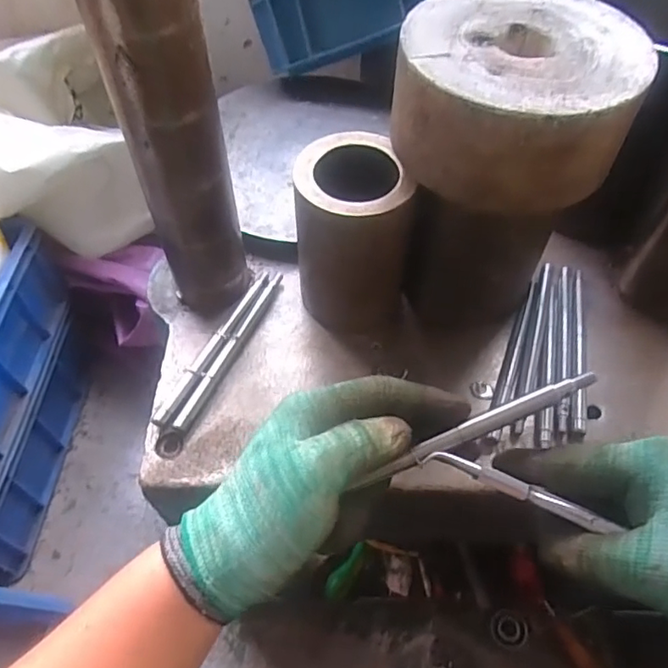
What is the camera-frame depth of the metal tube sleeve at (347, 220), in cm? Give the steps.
Edge pixels: (354, 131), (354, 332)
True span parallel to the image plane: about 15.9 cm
Span in the image = 332 - 131 = 201 px
Focal length: about 560 px
Distance = focal length * true span / span in the image = 560 * 15.9 / 201 = 44.3 cm
